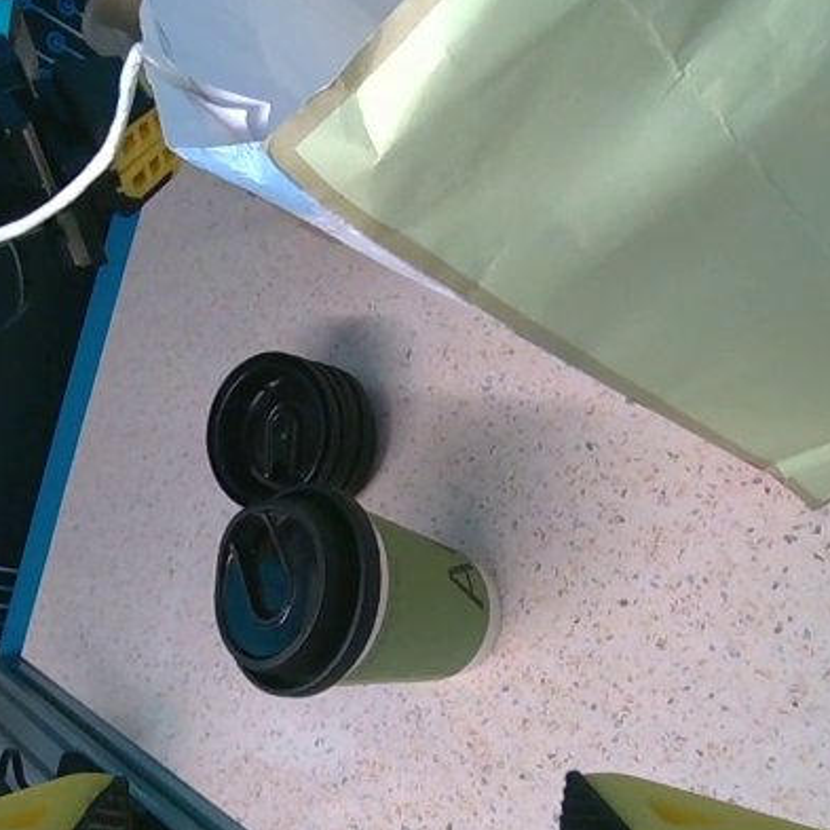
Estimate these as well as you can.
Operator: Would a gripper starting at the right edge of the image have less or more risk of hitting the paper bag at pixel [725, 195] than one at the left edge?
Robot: more
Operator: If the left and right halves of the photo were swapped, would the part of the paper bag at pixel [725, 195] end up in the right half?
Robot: no
